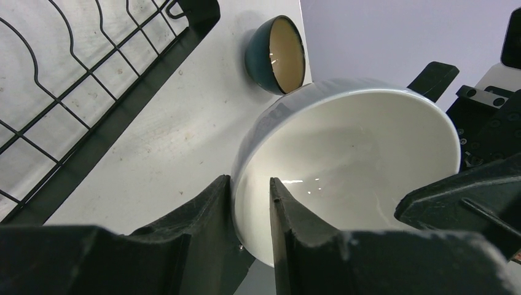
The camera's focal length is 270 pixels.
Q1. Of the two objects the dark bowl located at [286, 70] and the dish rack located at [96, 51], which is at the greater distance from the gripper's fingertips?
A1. the dark bowl

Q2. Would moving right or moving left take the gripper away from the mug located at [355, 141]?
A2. left

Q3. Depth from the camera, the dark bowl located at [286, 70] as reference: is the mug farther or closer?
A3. closer

